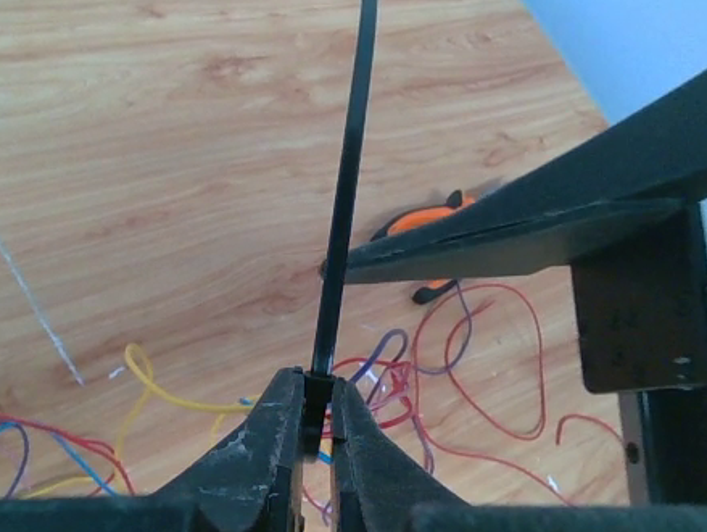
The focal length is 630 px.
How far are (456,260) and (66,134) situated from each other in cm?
33.1

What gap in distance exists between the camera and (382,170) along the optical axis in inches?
19.47

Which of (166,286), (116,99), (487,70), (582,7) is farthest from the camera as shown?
(582,7)

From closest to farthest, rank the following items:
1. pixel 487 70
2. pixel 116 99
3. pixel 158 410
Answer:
pixel 158 410, pixel 116 99, pixel 487 70

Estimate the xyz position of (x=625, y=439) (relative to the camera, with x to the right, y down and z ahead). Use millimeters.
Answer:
(77, 49, 179)

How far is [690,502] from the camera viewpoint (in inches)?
6.41

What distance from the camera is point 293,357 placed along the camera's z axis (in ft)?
1.272

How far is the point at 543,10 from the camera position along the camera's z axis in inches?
29.65

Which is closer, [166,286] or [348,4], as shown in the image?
[166,286]

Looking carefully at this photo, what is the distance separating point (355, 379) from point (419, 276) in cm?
23.0

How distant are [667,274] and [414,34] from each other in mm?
486

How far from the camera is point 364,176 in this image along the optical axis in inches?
19.07

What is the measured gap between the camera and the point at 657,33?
0.657m

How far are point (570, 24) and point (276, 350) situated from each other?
55.3 cm

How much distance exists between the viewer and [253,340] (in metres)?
0.382

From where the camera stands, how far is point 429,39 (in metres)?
0.599

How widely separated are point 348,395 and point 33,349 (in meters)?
0.267

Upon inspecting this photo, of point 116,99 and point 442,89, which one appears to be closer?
point 116,99

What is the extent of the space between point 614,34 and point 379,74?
0.302 metres

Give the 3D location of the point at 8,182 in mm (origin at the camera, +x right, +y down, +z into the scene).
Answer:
(-209, -50, 372)

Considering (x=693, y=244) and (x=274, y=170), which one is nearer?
(x=693, y=244)

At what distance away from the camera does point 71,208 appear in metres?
0.379

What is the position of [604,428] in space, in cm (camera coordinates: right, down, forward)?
(18.1, 11.7, 45.4)
